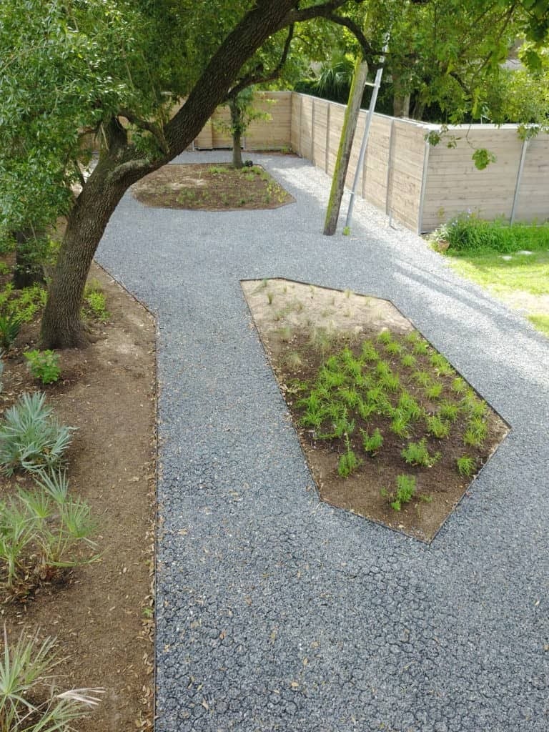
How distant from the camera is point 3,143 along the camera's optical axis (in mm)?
3838

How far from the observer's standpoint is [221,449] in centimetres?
440

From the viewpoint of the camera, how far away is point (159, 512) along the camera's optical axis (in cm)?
377

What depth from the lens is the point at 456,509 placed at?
151 inches

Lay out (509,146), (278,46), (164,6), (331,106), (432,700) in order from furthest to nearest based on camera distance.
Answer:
(331,106) → (509,146) → (278,46) → (164,6) → (432,700)

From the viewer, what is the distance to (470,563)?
341 cm

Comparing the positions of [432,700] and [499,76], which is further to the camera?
[499,76]

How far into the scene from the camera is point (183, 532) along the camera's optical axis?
3596 mm

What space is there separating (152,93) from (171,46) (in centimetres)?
75

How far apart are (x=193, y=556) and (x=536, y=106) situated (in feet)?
18.2

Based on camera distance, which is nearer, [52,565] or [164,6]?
[52,565]

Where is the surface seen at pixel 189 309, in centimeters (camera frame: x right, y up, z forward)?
(-105, 69, 689)

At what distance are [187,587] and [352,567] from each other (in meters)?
0.99

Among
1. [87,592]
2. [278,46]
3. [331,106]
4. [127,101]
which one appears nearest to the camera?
[87,592]

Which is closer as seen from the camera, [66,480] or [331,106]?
[66,480]

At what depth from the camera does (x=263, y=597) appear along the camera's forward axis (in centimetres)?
315

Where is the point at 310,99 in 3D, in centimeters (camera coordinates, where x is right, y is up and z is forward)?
(101, 748, 1565)

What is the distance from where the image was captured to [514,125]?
30.2 feet

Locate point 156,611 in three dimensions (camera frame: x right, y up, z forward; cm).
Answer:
(-65, -135, 307)

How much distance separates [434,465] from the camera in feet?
14.0

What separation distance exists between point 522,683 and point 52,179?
4.31 metres

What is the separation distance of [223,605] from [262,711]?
63 centimetres

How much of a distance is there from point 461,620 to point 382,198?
9187 millimetres
